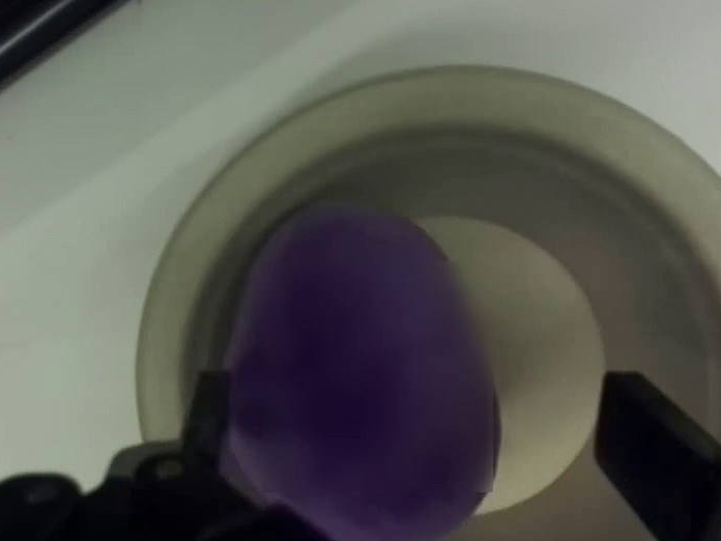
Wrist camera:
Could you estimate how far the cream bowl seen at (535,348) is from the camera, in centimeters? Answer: 21.8 cm
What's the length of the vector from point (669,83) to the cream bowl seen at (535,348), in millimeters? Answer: 77 mm
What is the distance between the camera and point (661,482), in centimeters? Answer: 14.2 cm
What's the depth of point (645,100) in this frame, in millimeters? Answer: 213 mm
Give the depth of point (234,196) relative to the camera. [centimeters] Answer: 18.6 cm
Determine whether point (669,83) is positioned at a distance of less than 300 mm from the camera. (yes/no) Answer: yes
